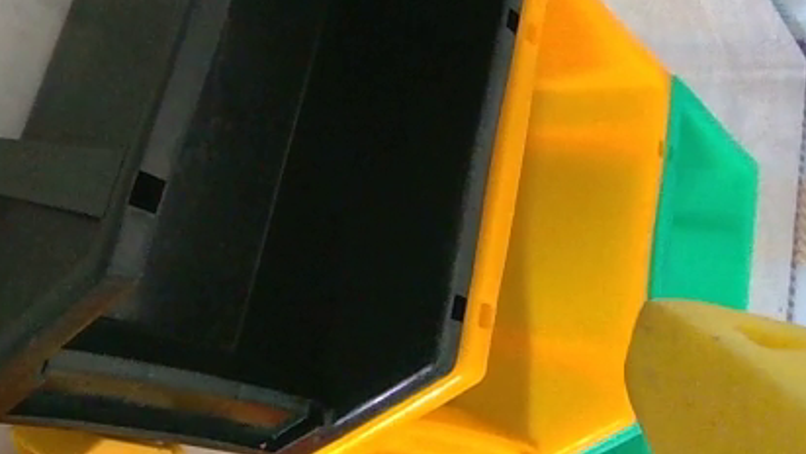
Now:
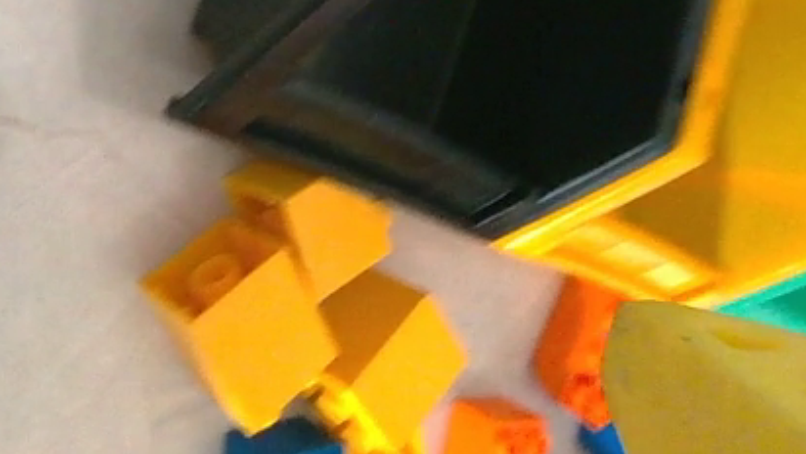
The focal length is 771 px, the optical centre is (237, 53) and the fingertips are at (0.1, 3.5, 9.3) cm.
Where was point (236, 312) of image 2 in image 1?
out of view
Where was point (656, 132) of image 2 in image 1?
[436, 354]
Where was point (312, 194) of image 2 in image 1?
out of view
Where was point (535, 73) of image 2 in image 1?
[328, 284]
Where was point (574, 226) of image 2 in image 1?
[374, 439]
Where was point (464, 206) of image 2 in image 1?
[262, 434]
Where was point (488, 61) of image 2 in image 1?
[286, 268]
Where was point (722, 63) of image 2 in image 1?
[495, 273]
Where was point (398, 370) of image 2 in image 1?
out of view
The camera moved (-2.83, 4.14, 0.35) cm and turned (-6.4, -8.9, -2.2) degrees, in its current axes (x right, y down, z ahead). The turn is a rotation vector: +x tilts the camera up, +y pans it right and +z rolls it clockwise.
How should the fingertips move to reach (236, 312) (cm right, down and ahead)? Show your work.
In image 1: out of view, so can't triangulate
Estimated depth ≈ 19.1 cm
Right of the camera = (x - centre x) · depth / focal length = (236 - 237) · 19.1 / 771 = 0.0 cm
Down from the camera = (y - centre y) · depth / focal length = (312 - 53) · 19.1 / 771 = 6.4 cm
Offset = (right, down, depth) - fingertips = (0.0, 6.4, 19.1) - (0.1, 3.5, 9.3) = (-0.1, 2.9, 9.8) cm
Between the fingers? no
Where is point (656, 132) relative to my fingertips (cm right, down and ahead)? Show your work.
In image 1: (436, 354)
Lens distortion: small
With the camera's turn undone = (436, 354) rotated by (6.4, 8.9, 2.2) degrees = (549, 281)
Disparity in y = 281 - 132 = 149 px
Pixels from centre = 281 - 53 = 228 px
Depth = (focal length · move down - pixels from centre · move ahead) / disparity = (771 · 4.14 - 228 · 0.35) / 149 = (3191.94 - 79.8) / 149 = 3112.14 / 149 = 20.9 cm
Right of the camera ≈ 11.5 cm
Down from the camera ≈ 2.2 cm
Offset = (right, down, depth) - fingertips = (11.5, 2.2, 20.9) - (0.1, 3.5, 9.3) = (11.4, -1.3, 11.6) cm
Between the fingers? no
